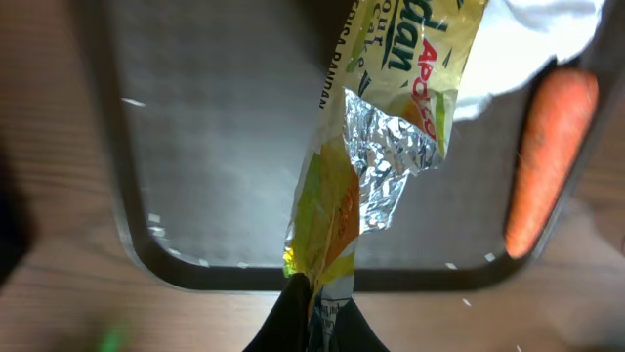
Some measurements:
Query: Looking at this picture, how long is the carrot? I need it in cm.
Result: about 13.1 cm
